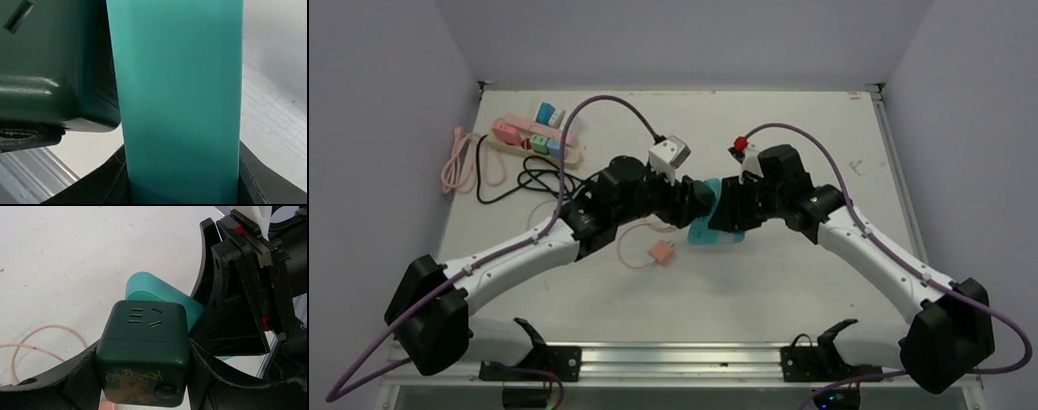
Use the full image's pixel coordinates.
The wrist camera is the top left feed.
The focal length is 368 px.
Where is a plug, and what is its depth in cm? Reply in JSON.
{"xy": [174, 39], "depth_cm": 8.2}
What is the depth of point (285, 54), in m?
0.270
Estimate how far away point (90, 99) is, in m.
0.086
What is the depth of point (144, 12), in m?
0.080
